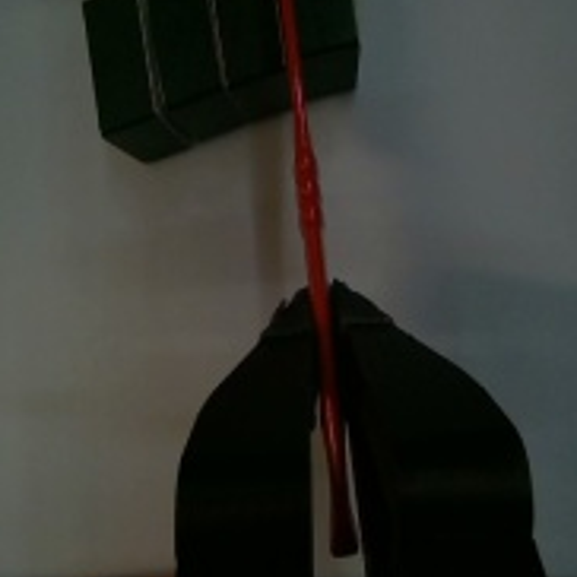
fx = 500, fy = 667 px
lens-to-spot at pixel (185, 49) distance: 6.4 inches
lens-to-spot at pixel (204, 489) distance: 2.8 inches
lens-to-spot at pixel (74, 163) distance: 8.4 inches
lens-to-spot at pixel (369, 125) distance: 7.6 inches
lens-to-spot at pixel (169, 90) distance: 6.5 inches
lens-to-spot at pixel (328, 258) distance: 7.7 inches
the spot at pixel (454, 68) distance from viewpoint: 7.4 inches
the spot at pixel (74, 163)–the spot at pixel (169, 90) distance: 2.8 inches
